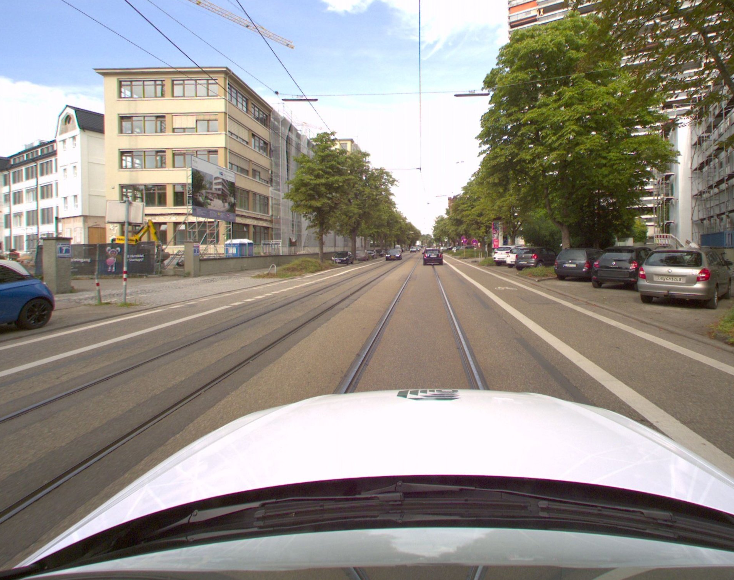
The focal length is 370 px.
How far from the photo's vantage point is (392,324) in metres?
7.51

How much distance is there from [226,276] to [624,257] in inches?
826

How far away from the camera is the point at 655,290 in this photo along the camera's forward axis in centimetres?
830

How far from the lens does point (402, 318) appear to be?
8.02 meters

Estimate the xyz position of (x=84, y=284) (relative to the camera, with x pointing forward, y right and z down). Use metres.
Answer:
(20.13, -13.14, -0.42)

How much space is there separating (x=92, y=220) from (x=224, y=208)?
1522 inches

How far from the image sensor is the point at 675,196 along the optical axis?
26.9m

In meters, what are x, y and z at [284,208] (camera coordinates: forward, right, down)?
(55.29, -11.38, -11.67)

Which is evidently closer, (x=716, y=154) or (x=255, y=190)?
(x=716, y=154)

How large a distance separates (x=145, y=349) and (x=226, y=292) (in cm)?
953

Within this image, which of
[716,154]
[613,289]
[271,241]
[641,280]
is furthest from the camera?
[271,241]

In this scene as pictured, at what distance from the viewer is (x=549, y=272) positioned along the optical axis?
17.4 meters

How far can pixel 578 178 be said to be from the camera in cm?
2175

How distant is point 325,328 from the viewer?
733 centimetres

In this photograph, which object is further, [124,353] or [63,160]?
[63,160]

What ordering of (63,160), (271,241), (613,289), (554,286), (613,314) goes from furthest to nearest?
(63,160) → (271,241) → (554,286) → (613,289) → (613,314)

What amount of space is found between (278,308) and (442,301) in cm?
440

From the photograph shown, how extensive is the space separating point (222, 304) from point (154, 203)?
39.1m

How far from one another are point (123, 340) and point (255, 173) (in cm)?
4771

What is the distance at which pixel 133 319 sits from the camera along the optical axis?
9.79m

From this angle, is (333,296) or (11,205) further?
(11,205)

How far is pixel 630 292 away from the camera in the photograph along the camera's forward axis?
37.0 feet

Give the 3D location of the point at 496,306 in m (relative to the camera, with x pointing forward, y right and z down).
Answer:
(9.19, 3.34, 0.43)
